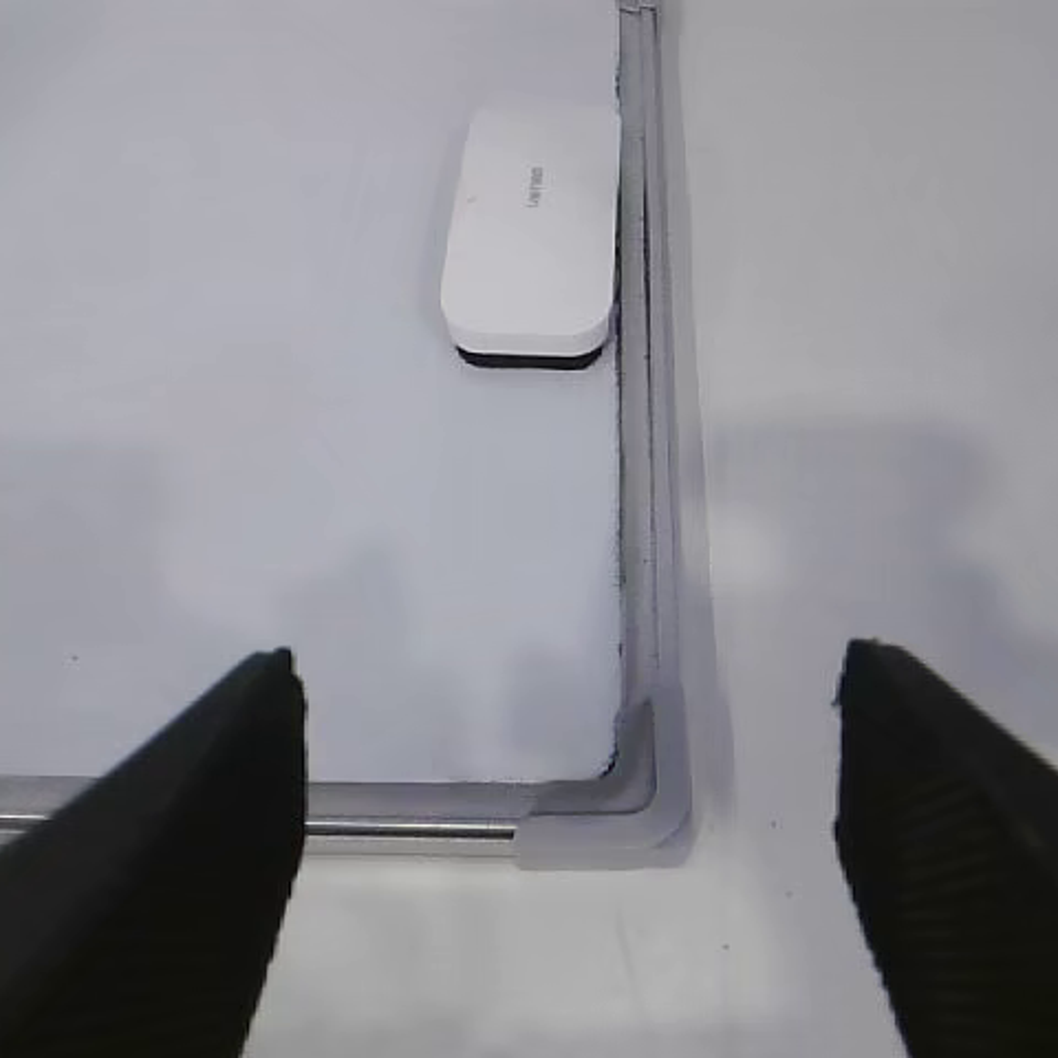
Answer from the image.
> How far should the jaws open to grab the white eraser at (532, 247)? Report lengths in centimetres.
6.1 centimeters.
> Depth of the white eraser at (532, 247) from the viewer? Report lengths in centimetres.
39.3 centimeters.
